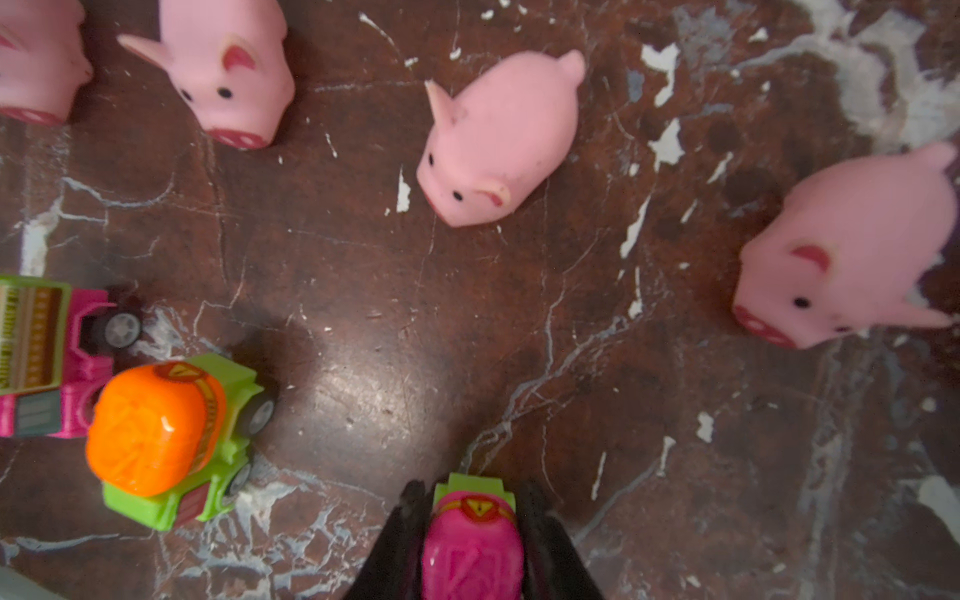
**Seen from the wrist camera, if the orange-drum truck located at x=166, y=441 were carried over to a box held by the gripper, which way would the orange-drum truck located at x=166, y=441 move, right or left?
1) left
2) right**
2)

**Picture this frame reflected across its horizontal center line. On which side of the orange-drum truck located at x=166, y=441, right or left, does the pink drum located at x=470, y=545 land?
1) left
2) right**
2)

